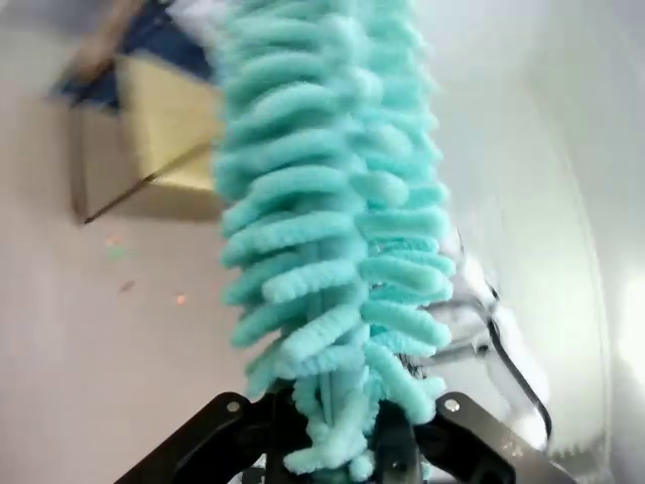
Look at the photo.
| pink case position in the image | can't see any pink case |
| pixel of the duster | [323, 223] |
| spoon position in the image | not in view |
